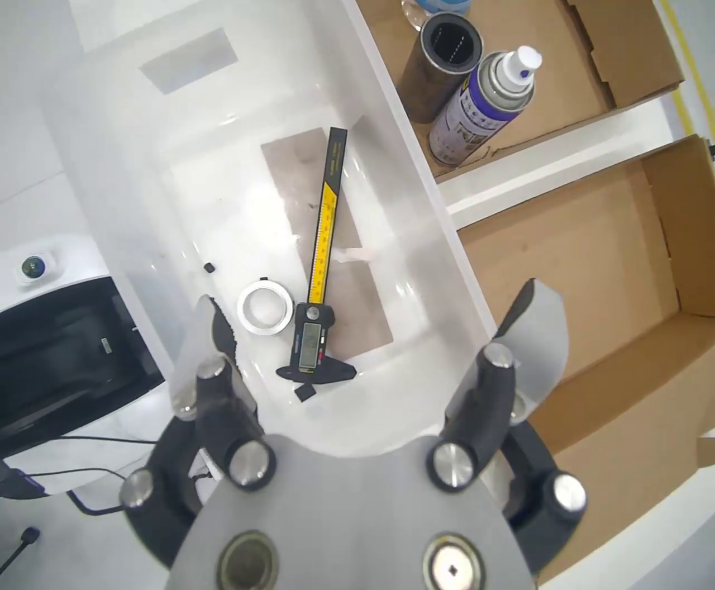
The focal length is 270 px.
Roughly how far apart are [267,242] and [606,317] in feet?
1.247

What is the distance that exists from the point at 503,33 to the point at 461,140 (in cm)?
16.9

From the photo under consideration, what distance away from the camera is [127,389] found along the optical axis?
64.9 cm

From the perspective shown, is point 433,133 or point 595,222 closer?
point 433,133

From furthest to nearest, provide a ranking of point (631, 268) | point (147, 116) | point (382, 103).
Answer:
1. point (631, 268)
2. point (147, 116)
3. point (382, 103)

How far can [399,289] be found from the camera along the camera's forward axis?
0.858 ft

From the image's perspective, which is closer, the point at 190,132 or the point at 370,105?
the point at 370,105

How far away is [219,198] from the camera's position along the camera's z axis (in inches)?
9.35

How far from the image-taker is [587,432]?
227 millimetres

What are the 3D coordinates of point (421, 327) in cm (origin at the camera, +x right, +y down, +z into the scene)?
(6.5, 4.2, 26.6)

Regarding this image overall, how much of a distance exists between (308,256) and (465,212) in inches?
6.41

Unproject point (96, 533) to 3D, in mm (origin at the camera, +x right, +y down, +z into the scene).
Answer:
(-900, 861, 797)

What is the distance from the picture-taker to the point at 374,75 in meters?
0.159

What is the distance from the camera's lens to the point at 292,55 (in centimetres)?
23.8

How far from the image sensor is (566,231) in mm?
283

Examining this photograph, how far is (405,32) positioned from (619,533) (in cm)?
67.2

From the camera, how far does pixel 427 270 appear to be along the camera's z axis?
0.719 feet
